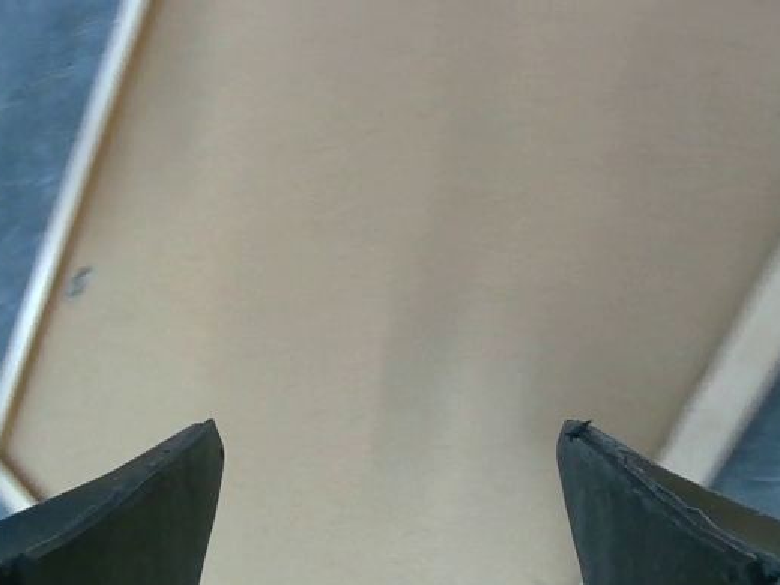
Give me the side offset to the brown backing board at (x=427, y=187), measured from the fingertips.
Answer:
1.4 cm to the right
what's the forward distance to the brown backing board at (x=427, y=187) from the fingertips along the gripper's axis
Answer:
Around 13.4 cm
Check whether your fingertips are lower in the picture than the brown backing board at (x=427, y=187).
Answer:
Yes
